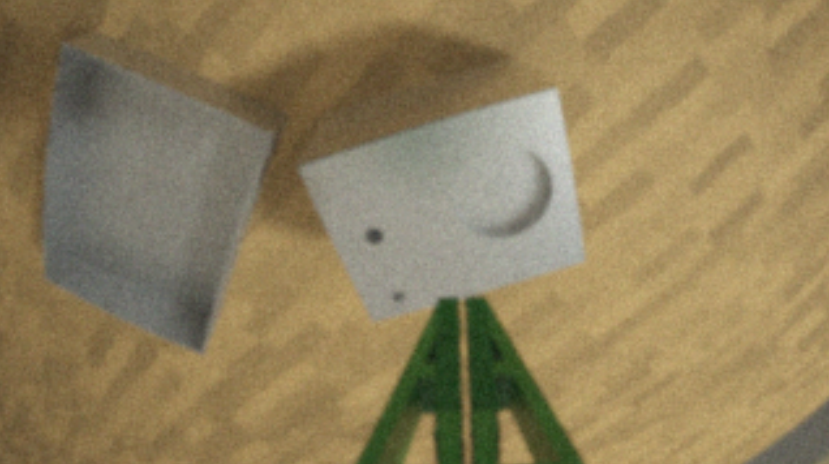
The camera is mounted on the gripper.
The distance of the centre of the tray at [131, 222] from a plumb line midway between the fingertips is 13.4 cm.
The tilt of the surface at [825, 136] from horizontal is 0 deg.
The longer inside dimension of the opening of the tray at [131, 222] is 12.4 cm.
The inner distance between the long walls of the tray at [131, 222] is 9.7 cm.
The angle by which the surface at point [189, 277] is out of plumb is 90 deg.
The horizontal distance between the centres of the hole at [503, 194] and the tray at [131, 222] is 15.3 cm.
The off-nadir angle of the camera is 31 deg.
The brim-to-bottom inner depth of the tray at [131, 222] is 2.5 cm.
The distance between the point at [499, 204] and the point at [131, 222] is 18.0 cm.
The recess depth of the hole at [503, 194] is 0.5 cm.
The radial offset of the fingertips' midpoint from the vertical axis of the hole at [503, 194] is 2.1 cm.
